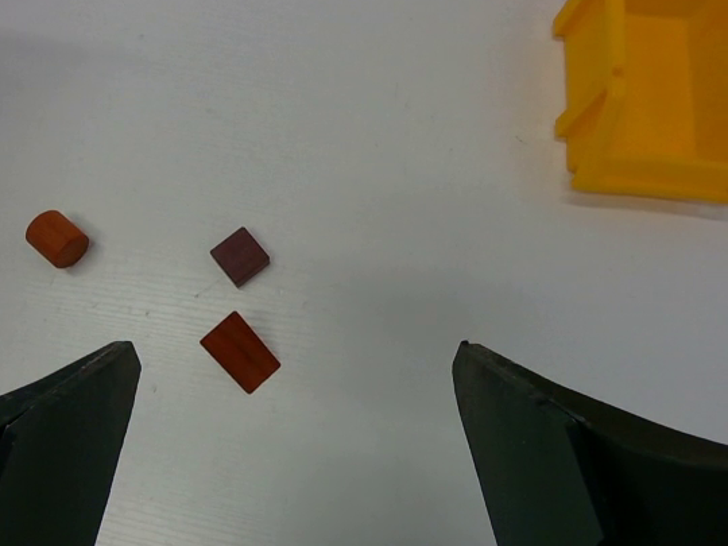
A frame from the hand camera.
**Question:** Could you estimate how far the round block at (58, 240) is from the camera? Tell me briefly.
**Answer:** Close to 0.344 meters.

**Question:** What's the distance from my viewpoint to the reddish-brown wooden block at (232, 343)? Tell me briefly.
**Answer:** Close to 0.330 meters.

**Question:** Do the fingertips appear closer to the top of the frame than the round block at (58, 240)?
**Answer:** No.

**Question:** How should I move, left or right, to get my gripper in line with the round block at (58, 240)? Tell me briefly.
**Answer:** For the round block at (58, 240), it's left.

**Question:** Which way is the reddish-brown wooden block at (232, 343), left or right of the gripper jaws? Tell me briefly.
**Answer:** Left!

